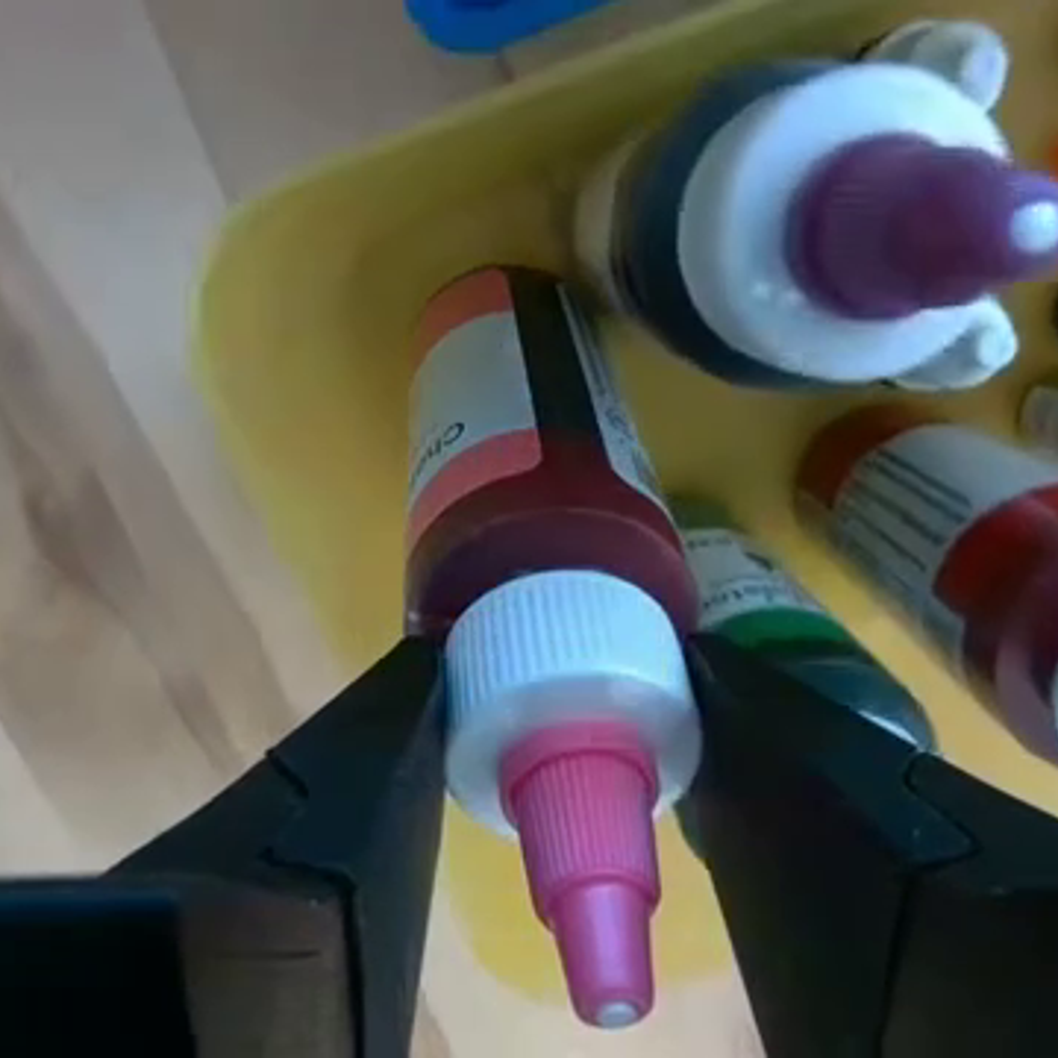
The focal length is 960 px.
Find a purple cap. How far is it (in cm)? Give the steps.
Pixel: (930, 224)
Opposite edges: (933, 142), (933, 307)
Size in pixels = 307 - 142 = 165 px
Real size: about 1.2 cm
Distance from the camera = focal length * real size / size in pixels = 960 * 1.2 / 165 = 7.0 cm
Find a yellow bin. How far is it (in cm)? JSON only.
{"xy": [442, 204], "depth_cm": 16.9}
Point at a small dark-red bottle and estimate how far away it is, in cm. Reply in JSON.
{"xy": [533, 495], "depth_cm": 10.4}
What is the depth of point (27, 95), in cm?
16.7
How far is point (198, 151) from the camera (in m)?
0.171
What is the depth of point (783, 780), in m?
0.079
